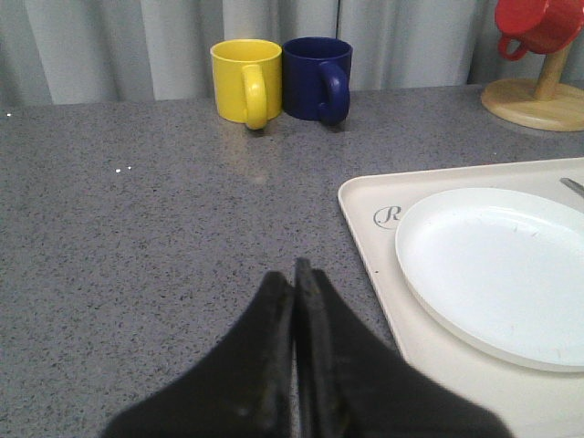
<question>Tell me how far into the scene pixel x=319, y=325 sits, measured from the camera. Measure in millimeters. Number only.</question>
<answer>86</answer>
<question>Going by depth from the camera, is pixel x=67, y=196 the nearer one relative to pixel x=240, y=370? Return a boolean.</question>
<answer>False</answer>
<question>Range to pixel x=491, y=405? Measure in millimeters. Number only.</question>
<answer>267</answer>
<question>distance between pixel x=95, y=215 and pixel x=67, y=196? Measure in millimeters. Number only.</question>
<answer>48</answer>
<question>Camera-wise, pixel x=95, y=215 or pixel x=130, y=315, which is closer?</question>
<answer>pixel x=130, y=315</answer>
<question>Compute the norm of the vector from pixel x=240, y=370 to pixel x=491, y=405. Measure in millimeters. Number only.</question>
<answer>253</answer>
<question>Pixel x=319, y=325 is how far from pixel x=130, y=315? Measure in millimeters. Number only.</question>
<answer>271</answer>
